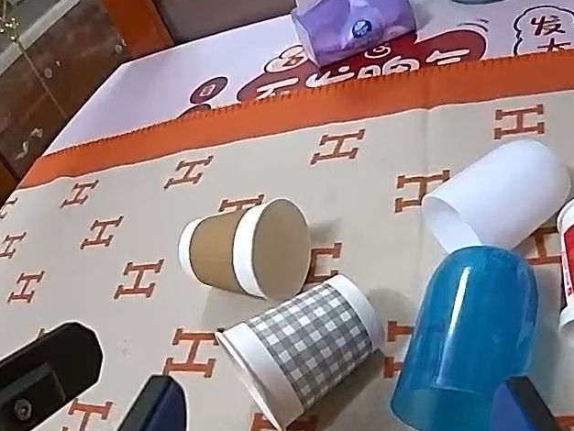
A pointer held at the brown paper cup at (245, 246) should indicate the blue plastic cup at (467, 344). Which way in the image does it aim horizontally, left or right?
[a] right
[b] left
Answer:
a
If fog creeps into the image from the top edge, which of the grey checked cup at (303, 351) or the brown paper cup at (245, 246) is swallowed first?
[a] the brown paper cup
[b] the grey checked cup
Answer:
a
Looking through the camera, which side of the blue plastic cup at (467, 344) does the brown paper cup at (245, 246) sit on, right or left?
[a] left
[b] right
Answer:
a
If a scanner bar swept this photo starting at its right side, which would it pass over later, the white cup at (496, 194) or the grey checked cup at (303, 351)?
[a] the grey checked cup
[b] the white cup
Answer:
a
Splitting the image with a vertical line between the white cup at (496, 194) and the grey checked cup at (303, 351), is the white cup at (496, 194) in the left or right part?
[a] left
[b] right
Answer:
b
